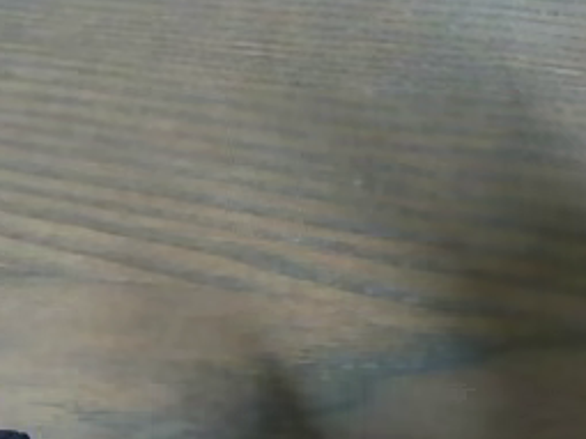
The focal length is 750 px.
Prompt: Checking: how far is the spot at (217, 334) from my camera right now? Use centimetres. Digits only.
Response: 19.5

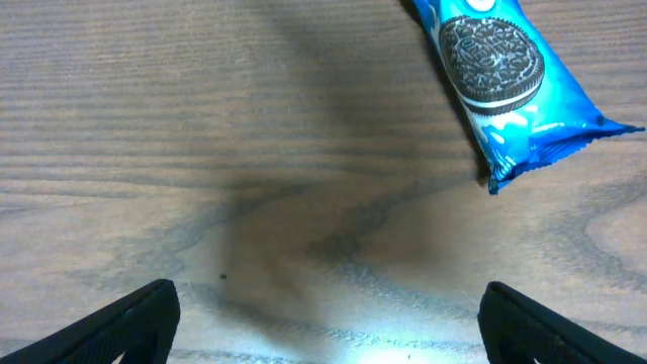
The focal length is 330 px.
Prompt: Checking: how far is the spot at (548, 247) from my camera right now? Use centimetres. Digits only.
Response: 15.7

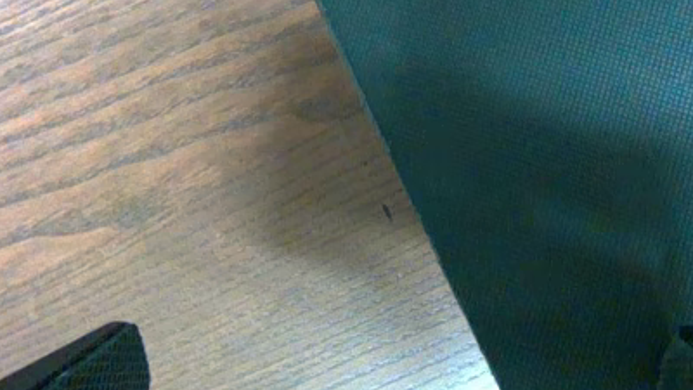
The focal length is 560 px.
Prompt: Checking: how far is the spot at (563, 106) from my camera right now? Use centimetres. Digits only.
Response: 9.9

